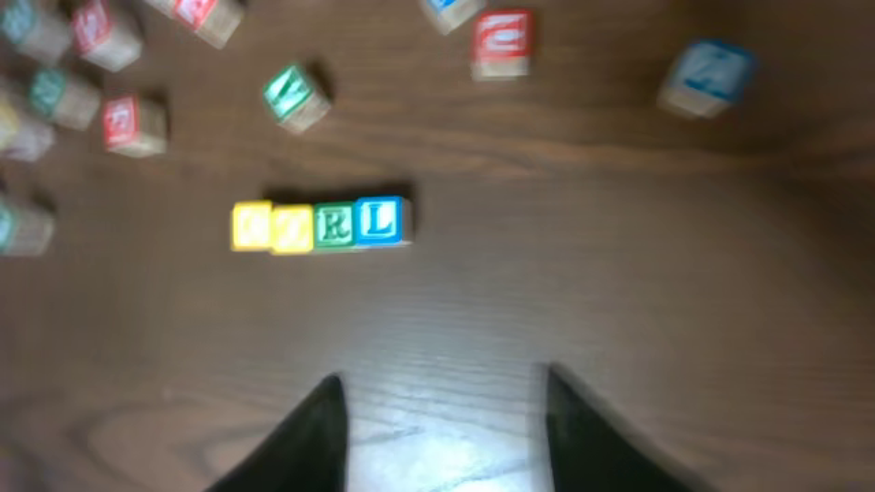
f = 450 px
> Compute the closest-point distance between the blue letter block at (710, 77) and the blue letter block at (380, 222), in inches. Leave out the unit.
7
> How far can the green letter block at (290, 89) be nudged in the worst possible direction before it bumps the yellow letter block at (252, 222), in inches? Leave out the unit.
2
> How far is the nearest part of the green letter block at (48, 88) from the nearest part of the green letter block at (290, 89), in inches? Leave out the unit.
7
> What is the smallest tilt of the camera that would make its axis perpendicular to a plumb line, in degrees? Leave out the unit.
79
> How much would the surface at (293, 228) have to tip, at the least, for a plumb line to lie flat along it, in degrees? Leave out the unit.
90
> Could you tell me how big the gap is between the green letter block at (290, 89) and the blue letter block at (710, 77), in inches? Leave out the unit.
9
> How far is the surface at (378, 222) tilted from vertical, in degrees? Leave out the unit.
88
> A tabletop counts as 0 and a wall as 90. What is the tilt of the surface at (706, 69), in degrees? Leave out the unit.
4
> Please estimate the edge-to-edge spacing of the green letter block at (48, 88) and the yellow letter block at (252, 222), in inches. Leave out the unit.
7
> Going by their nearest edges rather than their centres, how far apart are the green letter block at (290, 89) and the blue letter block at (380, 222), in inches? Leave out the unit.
3
